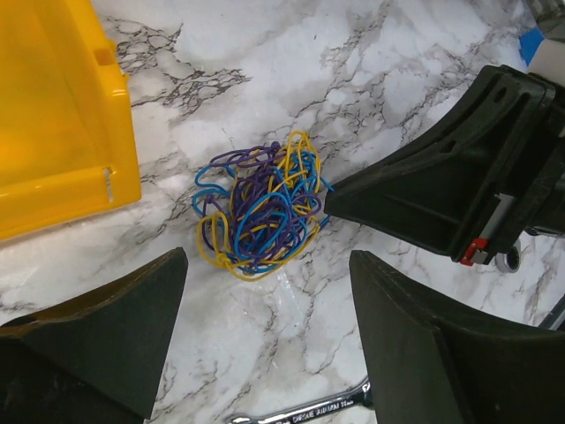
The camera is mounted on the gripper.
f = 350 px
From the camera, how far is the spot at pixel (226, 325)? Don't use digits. Twenty-four centimetres
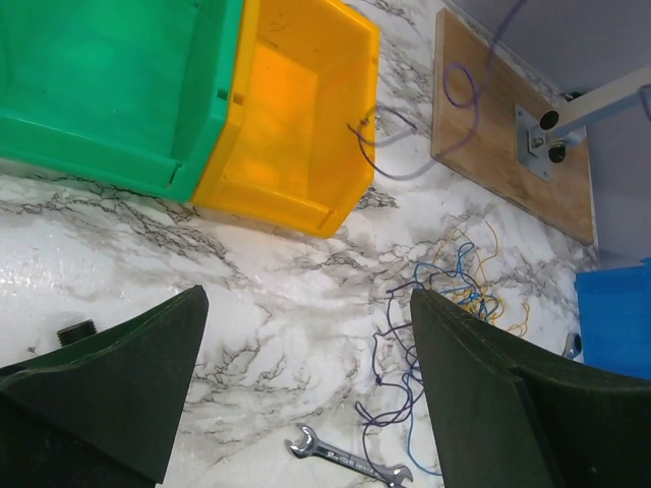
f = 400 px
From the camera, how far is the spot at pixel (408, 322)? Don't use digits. Forty-two centimetres
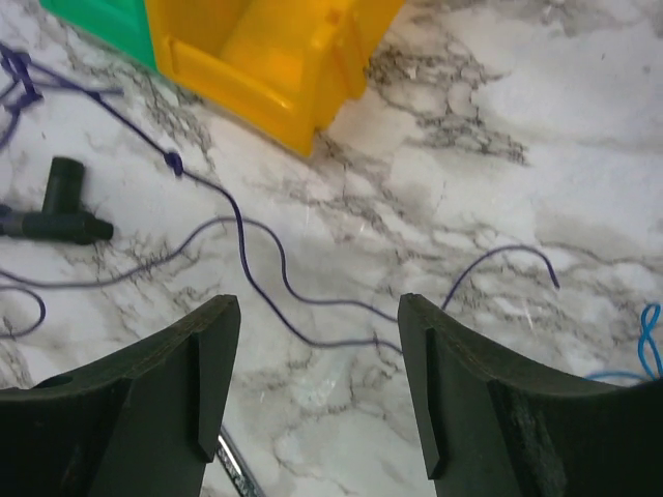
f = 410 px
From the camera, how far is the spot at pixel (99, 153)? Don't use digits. Thirty-one centimetres
